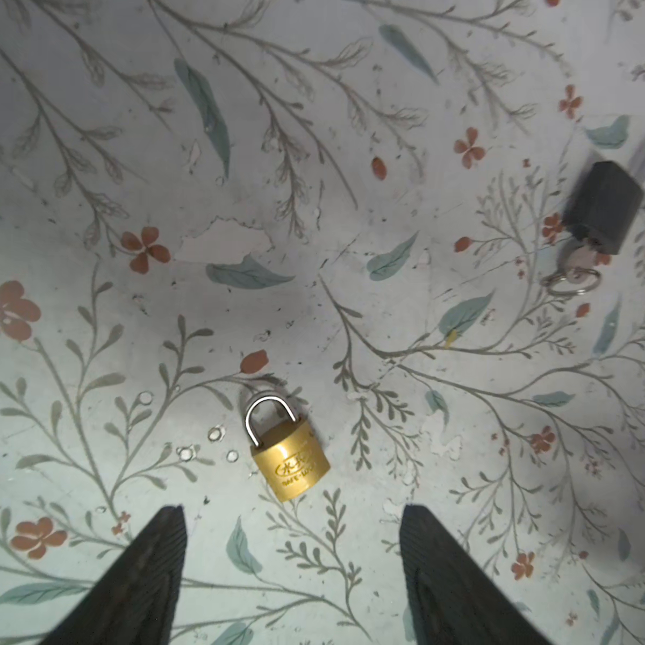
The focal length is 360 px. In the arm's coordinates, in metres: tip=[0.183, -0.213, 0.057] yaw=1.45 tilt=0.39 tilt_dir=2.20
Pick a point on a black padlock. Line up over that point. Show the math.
Black padlock: pixel (601, 210)
Where the gripper would land: (252, 429)
Gap right in the image ≈ 0.156 m
Gap up in the image ≈ 0.080 m
Image right, in the arm's axes = (cos(yaw), sin(yaw)) = (cos(1.45), sin(1.45)) = (0.121, 0.993)
Image up, in the arm's axes = (-sin(yaw), cos(yaw)) = (-0.993, 0.121)
Move = gap right · image right + gap up · image up = 0.156 · (0.121, 0.993) + 0.080 · (-0.993, 0.121) = (-0.061, 0.165) m
New position = tip + move = (0.183, -0.213) + (-0.061, 0.165) = (0.122, -0.048) m
Distance to move = √((-0.061)² + 0.165²) = 0.176 m
Lined up before the move (within 0.02 m)? 0.176 ≥ 0.02, so no
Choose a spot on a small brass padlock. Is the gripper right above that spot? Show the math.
Small brass padlock: pixel (289, 454)
Where the gripper would land: (252, 429)
Gap right in the image ≈ 0.013 m
Gap up in the image ≈ -0.007 m
Image right, in the arm's axes = (cos(yaw), sin(yaw)) = (cos(1.45), sin(1.45)) = (0.121, 0.993)
Image up, in the arm's axes = (-sin(yaw), cos(yaw)) = (-0.993, 0.121)
Move = gap right · image right + gap up · image up = 0.013 · (0.121, 0.993) + (-0.007) · (-0.993, 0.121) = (0.009, 0.012) m
New position = tip + move = (0.183, -0.213) + (0.009, 0.012) = (0.192, -0.201) m
Distance to move = √(0.009² + 0.012²) = 0.015 m
Lined up (within 0.02 m)? 0.015 < 0.02, so yes
